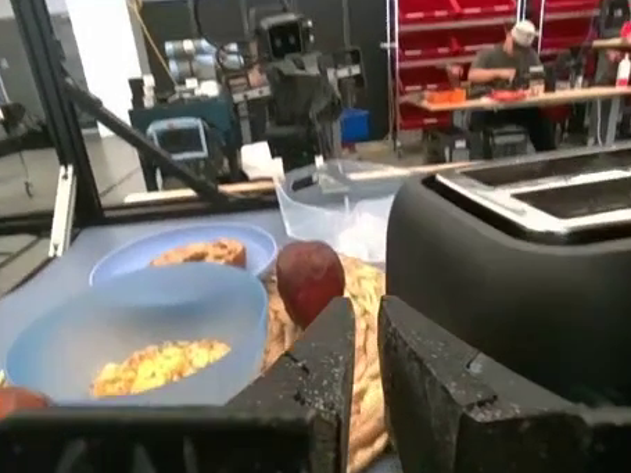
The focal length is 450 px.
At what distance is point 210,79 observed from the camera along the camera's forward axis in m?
2.633

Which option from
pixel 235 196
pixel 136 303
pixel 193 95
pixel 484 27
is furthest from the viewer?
pixel 484 27

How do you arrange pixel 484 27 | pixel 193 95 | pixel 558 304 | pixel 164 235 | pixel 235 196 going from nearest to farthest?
pixel 558 304 → pixel 164 235 → pixel 235 196 → pixel 193 95 → pixel 484 27

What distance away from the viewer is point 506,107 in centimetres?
298.6

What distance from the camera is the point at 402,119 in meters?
3.970

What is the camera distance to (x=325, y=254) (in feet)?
1.233

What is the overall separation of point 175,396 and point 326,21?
4.115 meters

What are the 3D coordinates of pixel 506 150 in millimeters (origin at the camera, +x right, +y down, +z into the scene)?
(1227, -551, 2857)

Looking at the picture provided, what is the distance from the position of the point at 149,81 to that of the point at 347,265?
260.9cm

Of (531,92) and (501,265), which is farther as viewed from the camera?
(531,92)

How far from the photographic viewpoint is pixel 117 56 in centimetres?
395.0

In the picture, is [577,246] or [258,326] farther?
[258,326]

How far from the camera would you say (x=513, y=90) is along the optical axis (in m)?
3.002

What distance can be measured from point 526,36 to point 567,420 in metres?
3.493

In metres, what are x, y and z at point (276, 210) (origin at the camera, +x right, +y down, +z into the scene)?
(-0.064, -0.043, 0.743)

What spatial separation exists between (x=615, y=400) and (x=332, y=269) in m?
0.243

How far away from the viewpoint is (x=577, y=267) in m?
0.134

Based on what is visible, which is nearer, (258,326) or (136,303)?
(258,326)

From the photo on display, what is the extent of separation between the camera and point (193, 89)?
264.3 cm

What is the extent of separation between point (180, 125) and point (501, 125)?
2056 mm

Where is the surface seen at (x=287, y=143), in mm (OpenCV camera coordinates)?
(-44, -146, 705)

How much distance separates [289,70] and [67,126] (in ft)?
1.256

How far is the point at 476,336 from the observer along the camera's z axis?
15.2 cm
